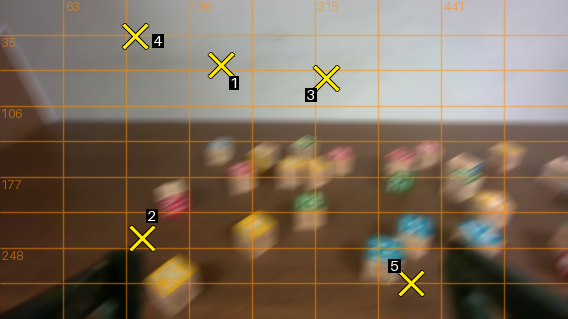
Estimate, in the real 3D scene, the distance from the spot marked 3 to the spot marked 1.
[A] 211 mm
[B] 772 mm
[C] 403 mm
[A] 211 mm
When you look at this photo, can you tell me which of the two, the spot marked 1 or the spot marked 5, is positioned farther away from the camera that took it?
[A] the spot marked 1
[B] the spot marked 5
[A] the spot marked 1
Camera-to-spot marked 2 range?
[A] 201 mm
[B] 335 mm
[B] 335 mm
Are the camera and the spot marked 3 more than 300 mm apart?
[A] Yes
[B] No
[A] Yes
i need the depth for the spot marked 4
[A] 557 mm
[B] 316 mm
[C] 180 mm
[A] 557 mm
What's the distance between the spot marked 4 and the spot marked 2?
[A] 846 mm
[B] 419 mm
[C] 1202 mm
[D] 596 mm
[B] 419 mm
